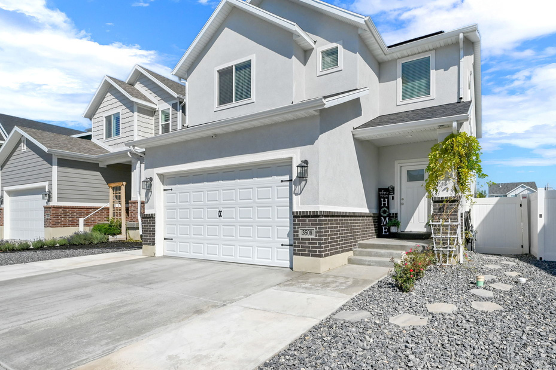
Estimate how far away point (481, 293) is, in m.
5.531
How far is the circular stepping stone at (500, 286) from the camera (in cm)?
591.4
